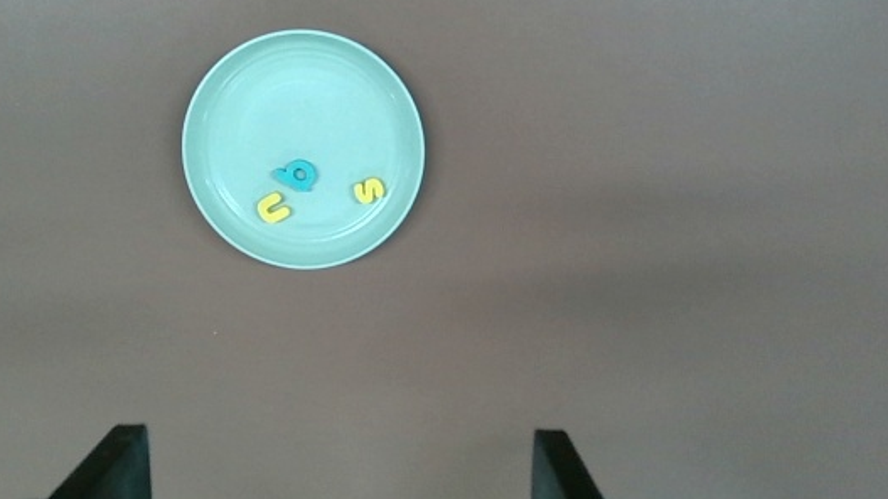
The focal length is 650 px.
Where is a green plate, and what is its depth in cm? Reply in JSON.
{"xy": [300, 86], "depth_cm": 54.2}
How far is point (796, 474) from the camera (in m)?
0.66
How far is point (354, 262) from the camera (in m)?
0.59
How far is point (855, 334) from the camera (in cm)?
62.2
